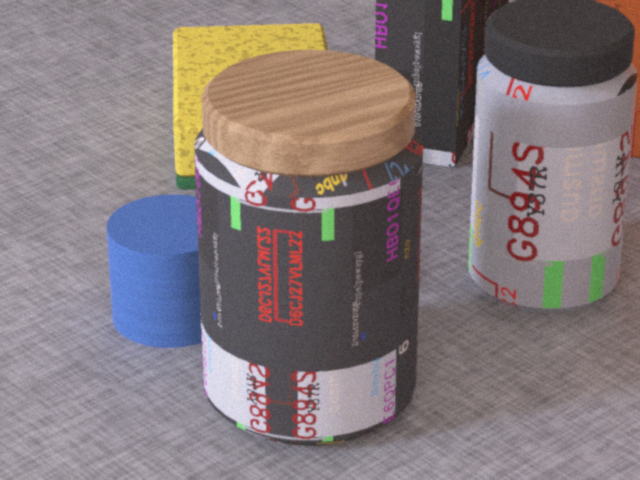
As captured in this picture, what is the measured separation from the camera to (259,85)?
0.626 m

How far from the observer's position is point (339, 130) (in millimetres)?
597

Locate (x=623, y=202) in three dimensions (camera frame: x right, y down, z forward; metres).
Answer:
(0.118, -0.015, 0.720)

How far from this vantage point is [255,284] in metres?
0.620

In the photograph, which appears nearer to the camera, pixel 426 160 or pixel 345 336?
pixel 345 336

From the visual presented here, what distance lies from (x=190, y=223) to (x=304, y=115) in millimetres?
119

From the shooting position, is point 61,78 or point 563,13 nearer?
point 563,13

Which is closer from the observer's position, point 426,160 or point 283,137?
point 283,137

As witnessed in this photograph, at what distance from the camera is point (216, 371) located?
2.144ft

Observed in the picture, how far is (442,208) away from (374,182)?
20.5cm

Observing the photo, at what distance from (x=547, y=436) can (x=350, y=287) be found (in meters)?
0.098

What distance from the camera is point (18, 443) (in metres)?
0.656

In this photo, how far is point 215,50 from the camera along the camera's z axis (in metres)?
0.878

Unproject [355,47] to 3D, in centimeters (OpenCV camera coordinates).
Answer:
(1.8, -10.0, 95.7)

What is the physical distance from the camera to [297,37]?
891 mm

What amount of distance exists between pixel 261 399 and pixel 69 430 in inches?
2.90

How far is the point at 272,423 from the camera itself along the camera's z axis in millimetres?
645

